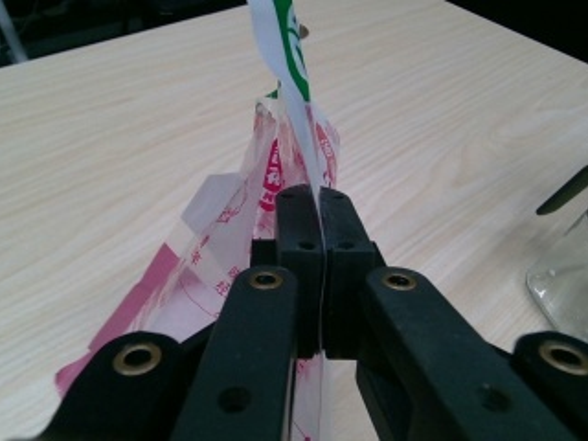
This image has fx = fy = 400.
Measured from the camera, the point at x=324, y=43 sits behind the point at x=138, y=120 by 116 mm.
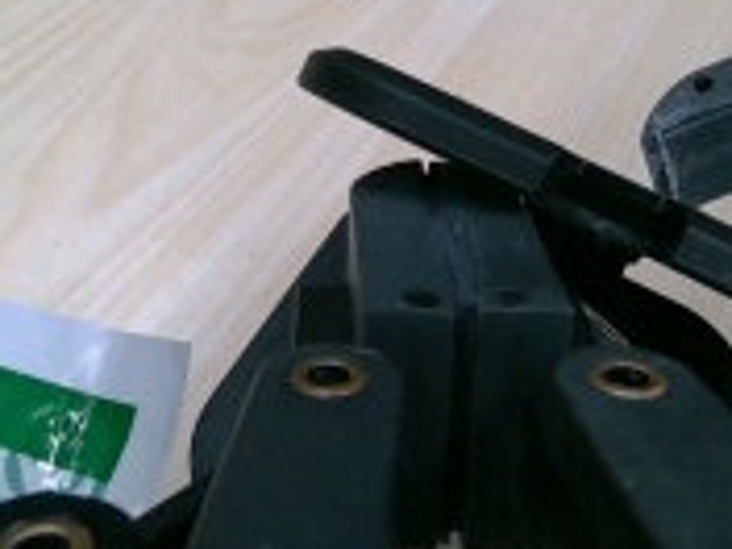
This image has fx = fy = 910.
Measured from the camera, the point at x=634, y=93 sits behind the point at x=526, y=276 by 226 mm.
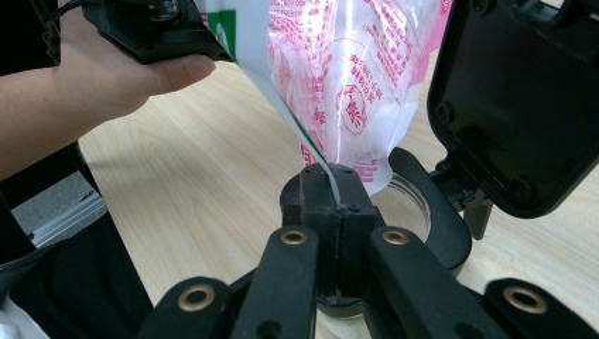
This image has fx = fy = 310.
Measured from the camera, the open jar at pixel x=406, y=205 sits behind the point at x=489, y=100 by 34 mm.
